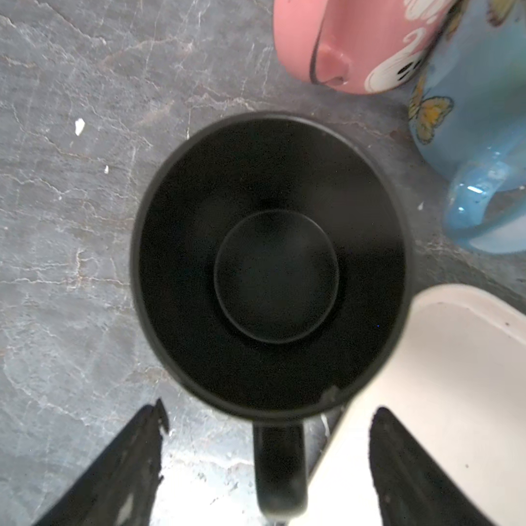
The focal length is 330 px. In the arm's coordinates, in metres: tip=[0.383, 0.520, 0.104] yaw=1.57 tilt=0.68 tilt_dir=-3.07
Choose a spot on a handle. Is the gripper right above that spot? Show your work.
Handle: pixel (280, 468)
Going straight down, the gripper lands at: (261, 421)
Offset right in the image ≈ 0.005 m
Offset up in the image ≈ -0.015 m
Image right, in the arm's axes = (cos(yaw), sin(yaw)) = (cos(1.57), sin(1.57)) = (0.001, 1.000)
Image up, in the arm's axes = (-sin(yaw), cos(yaw)) = (-1.000, 0.001)
Move = offset right · image right + offset up · image up = 0.005 · (0.001, 1.000) + (-0.015) · (-1.000, 0.001) = (0.015, 0.005) m
Goal = tip + move = (0.383, 0.520) + (0.015, 0.005) = (0.398, 0.525) m
Length of the move = √(0.015² + 0.005²) = 0.016 m
Lined up (within 0.02 m)? 0.016 < 0.02, so yes
